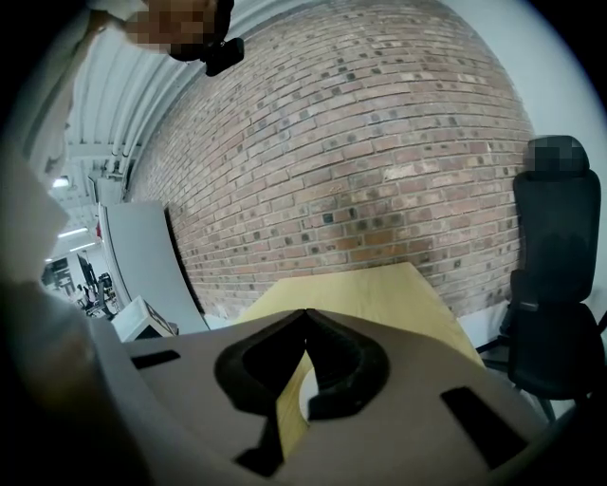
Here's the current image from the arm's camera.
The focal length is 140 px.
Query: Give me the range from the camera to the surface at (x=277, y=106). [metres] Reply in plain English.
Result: The range from the camera to the surface at (x=277, y=106) is 0.535 m.
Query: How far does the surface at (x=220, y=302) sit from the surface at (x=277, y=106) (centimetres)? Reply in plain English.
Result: The straight-line distance between the surface at (x=277, y=106) and the surface at (x=220, y=302) is 136.1 cm.
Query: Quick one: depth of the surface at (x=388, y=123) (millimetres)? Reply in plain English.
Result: From the lens, the surface at (x=388, y=123) is about 422 mm away.
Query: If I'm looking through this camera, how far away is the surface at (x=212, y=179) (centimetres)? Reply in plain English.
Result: Looking through the camera, the surface at (x=212, y=179) is about 75.1 cm away.
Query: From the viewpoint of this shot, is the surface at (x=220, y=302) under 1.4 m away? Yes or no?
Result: yes
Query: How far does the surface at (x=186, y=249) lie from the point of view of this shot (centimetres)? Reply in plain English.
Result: The surface at (x=186, y=249) is at a depth of 101.7 cm.
